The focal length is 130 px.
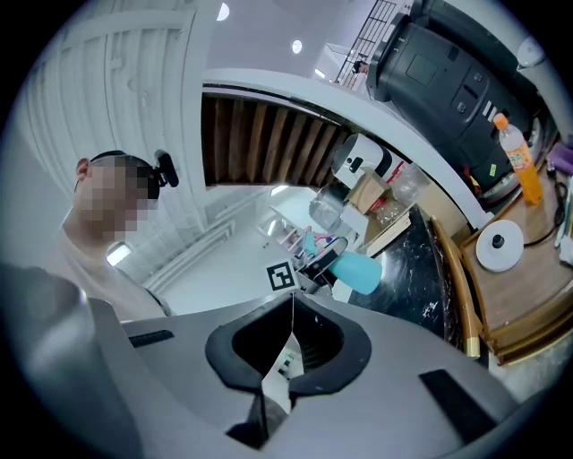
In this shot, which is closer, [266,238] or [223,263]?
[223,263]

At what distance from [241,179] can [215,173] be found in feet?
1.373

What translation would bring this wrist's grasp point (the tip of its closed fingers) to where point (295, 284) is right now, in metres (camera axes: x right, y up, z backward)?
(0.013, -0.060, -0.147)

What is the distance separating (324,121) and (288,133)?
21.69 inches

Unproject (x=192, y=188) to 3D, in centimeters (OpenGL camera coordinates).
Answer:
(-128.6, 49.8, -147.8)

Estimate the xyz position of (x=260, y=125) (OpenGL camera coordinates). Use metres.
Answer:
(-0.405, 1.273, -1.425)

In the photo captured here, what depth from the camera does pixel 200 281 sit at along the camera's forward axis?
2095 millimetres

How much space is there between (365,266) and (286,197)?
3.432m

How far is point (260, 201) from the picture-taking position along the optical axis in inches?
132.77

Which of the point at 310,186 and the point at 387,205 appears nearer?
the point at 387,205

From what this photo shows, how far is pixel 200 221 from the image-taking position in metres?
1.868

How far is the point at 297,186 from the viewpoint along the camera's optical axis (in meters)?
2.509

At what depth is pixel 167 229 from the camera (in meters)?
1.682

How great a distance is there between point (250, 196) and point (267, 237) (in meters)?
1.033

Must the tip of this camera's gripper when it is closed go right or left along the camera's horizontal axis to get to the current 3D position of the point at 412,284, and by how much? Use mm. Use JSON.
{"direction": "right", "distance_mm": 244}

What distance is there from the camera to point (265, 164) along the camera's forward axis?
199.9 cm

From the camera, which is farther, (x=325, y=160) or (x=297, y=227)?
(x=297, y=227)

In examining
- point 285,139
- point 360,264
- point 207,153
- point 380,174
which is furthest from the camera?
point 285,139

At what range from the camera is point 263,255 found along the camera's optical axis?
286.1cm

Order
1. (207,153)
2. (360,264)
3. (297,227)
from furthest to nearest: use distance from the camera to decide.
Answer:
(297,227) → (207,153) → (360,264)

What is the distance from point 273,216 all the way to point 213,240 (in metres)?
1.684

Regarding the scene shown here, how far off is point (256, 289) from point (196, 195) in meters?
1.895

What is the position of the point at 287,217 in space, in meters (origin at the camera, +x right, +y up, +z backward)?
(-0.107, 0.223, -3.035)

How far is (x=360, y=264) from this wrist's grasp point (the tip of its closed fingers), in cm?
22.2

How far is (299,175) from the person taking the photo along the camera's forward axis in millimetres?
2338

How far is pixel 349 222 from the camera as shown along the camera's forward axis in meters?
1.208

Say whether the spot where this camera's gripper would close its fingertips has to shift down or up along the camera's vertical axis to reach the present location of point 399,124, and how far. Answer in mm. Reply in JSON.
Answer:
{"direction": "up", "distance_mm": 482}
